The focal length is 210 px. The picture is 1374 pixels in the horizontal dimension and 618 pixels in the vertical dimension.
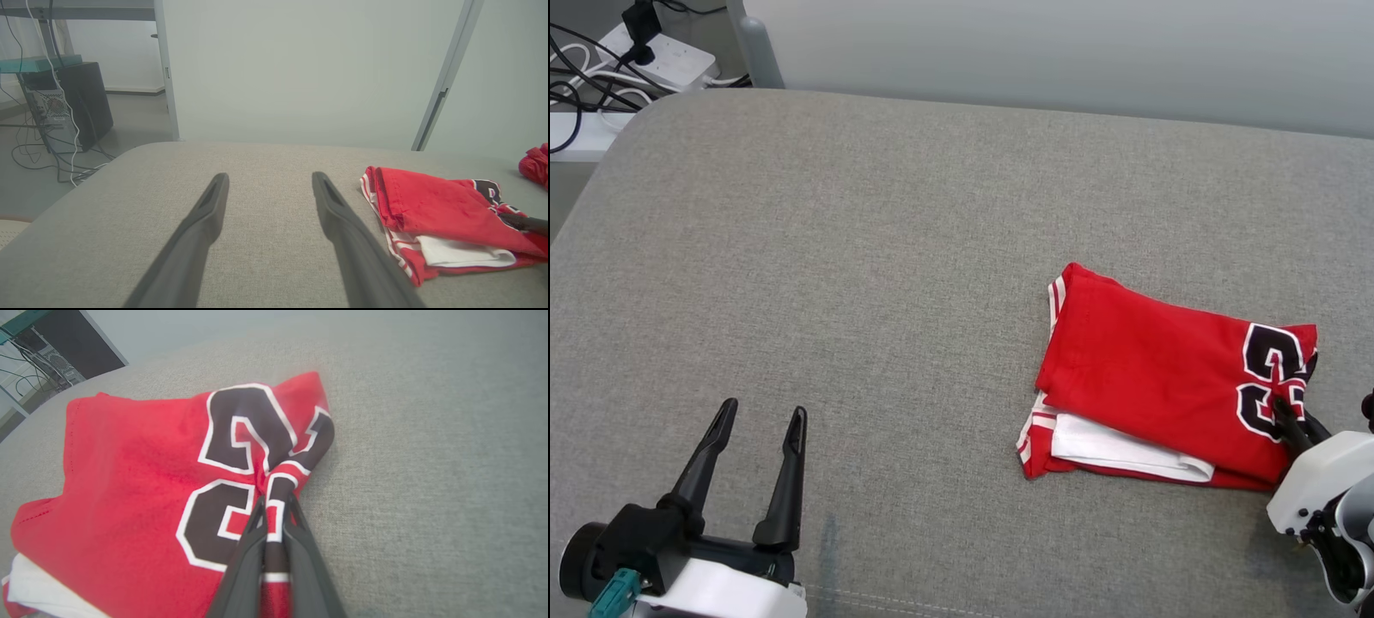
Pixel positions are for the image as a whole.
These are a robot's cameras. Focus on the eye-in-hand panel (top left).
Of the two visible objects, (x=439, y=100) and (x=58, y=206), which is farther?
(x=439, y=100)

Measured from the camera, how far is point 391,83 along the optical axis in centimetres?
75.6

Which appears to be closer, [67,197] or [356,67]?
[67,197]

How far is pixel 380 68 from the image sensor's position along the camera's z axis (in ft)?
2.397

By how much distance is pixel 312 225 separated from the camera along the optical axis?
0.271 metres

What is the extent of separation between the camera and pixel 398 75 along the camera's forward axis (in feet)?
2.437

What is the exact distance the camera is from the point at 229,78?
736 mm

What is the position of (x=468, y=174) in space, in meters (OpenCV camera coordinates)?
(0.406, 0.022, 0.424)

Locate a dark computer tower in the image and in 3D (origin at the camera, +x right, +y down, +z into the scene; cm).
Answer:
(87, 103), at (-114.4, -37.4, 124.7)

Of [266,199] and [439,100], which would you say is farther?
[439,100]

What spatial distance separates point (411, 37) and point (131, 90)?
297.5 cm

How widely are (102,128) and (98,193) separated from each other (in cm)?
149.7

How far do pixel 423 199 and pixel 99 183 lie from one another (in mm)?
503

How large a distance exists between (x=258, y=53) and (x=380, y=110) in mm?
502

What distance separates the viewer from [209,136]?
2.752 ft

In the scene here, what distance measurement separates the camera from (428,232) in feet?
0.755

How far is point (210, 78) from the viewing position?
737 millimetres

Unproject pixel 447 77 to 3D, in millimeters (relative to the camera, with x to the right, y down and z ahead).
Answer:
(641, -319, 747)
